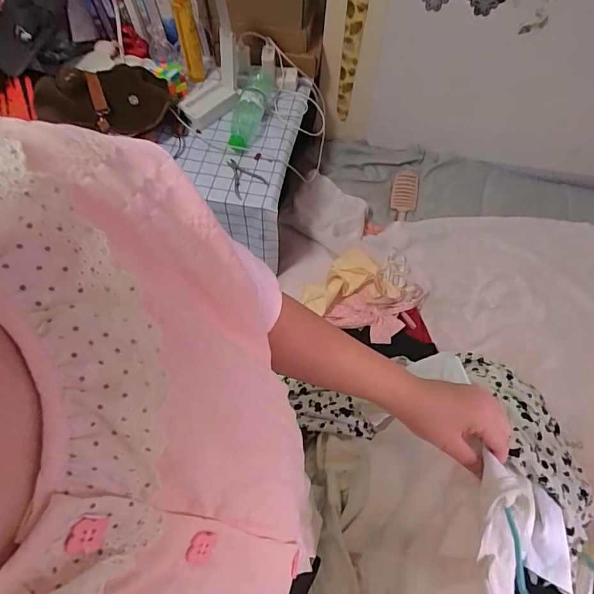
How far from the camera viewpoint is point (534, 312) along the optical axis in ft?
3.301

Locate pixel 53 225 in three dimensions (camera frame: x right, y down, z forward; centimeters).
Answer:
(-10.7, -3.1, 18.2)

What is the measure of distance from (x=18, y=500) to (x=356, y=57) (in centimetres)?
111.1

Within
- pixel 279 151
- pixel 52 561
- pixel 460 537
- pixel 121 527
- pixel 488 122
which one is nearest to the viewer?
pixel 52 561

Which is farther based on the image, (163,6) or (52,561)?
(163,6)

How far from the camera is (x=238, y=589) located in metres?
0.228

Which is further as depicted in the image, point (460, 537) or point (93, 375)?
point (460, 537)

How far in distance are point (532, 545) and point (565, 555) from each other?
0.052 metres

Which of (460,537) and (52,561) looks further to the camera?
(460,537)

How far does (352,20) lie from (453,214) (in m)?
0.550

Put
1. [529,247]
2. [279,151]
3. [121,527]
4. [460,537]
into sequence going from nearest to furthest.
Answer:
[121,527] → [460,537] → [279,151] → [529,247]

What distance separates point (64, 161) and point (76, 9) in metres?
1.050

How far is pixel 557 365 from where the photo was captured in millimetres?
955

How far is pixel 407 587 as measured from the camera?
44.6 centimetres

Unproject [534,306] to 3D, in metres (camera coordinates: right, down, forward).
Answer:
(0.583, 0.023, 1.011)

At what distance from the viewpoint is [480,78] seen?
1077 millimetres

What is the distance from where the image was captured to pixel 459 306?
1.018 metres

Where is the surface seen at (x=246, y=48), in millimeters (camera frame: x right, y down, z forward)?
(-114, -566, 940)

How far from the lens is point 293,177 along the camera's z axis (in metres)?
1.083

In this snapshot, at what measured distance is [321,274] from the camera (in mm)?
1032

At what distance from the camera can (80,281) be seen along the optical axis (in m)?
0.189

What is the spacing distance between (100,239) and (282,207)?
1015mm

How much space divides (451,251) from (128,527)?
1.024m
